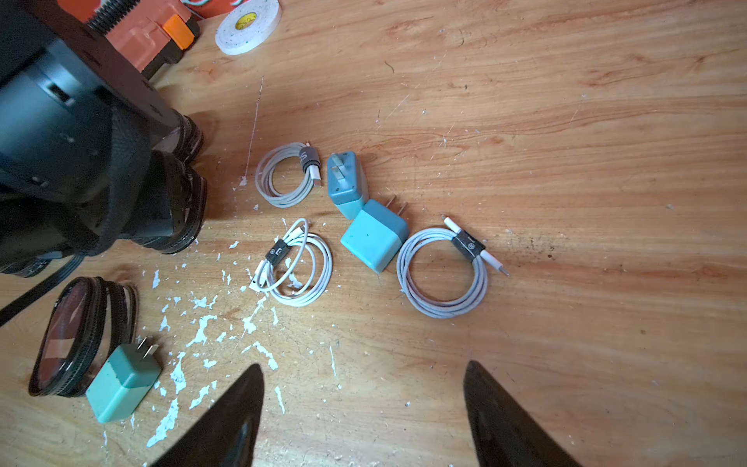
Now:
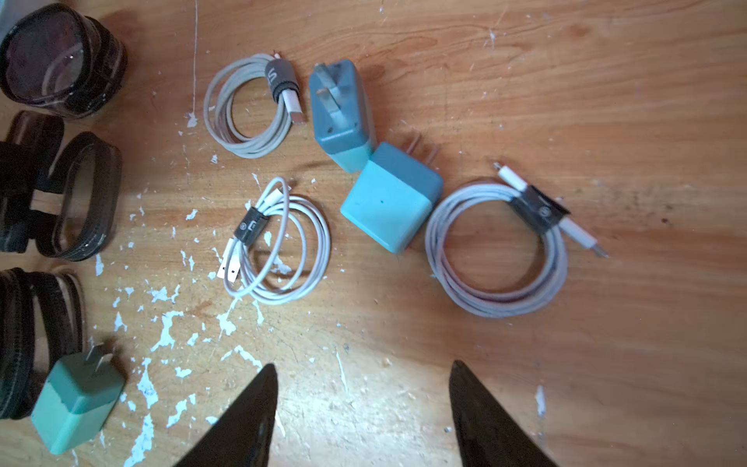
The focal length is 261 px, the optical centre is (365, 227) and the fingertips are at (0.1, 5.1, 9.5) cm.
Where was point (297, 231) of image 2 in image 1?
[310, 258]
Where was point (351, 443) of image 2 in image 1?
[335, 417]
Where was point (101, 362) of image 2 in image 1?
[149, 351]
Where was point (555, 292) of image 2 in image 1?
[479, 300]
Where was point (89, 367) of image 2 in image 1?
[139, 354]
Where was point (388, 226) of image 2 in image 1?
[371, 252]
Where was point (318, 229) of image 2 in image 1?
[325, 256]
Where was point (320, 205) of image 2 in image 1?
[327, 240]
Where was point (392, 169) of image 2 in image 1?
[376, 216]
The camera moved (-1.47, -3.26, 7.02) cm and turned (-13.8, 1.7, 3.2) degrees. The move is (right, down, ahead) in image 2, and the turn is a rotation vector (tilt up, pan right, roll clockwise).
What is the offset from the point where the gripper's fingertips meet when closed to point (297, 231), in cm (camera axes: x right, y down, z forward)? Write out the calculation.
Match in image 1: (310, 258)
Lens distortion: small, but non-square pixels can throw off triangulation
Estimated depth: about 18.0 cm
Right of the camera = (x - centre x) * depth / focal length = (297 - 365) * 18.0 / 261 = -4.7 cm
Down from the camera = (y - centre y) * depth / focal length = (231 - 227) * 18.0 / 261 = 0.3 cm
From the fingertips = (right, down, depth) - fingertips = (-4.7, 0.3, 18.0) - (0.1, 5.1, 9.5) = (-4.8, -4.8, 8.5) cm
Would the fingertips close on that exact spot? no
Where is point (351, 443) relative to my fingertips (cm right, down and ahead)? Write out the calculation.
Match in image 1: (335, 417)
Lens distortion: small
Corrected for the turn = (335, 417) rotated by (13.8, -1.7, -3.2) degrees = (339, 336)
Disparity in y = 336 - 443 = -107 px
Pixels from centre = 336 - 227 = 109 px
Depth = (focal length * move down - pixels from centre * move ahead) / disparity = (261 * (-3.26) - 109 * 7.02) / (-107) = (-850.86 - 765.18) / (-107) = -1616.04 / (-107) = 15.1 cm
Right of the camera: about -0.8 cm
Down from the camera: about 11.6 cm
From the fingertips = (right, down, depth) - fingertips = (-0.8, 11.6, 15.1) - (0.1, 5.1, 9.5) = (-0.9, 6.5, 5.6) cm
Would the fingertips close on that exact spot? no
